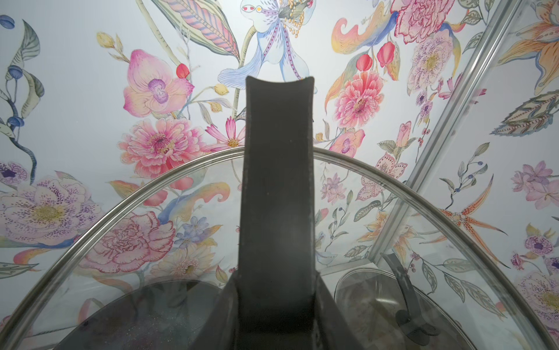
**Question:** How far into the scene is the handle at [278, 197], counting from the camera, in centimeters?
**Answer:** 8.1 centimeters.

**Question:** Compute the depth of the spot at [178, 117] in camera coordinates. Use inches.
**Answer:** 12.4 inches.

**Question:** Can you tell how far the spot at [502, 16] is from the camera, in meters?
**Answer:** 0.466 meters.

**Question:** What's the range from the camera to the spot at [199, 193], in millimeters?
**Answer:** 386 millimeters.

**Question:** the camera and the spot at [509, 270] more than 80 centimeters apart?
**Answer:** No.

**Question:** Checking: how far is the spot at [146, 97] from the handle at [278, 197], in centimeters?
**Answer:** 30.1 centimeters.

